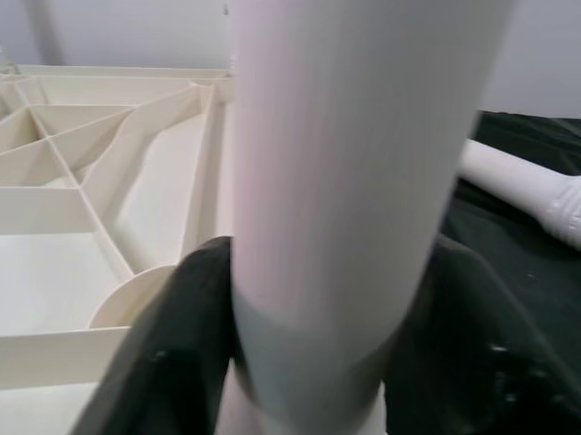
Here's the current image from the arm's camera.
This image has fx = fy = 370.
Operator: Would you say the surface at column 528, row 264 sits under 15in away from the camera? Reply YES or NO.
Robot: YES
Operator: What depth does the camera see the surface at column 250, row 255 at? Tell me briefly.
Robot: It's roughly 2.4in from the lens.
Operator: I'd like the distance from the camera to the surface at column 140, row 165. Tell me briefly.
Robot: Looks like 12.9in.
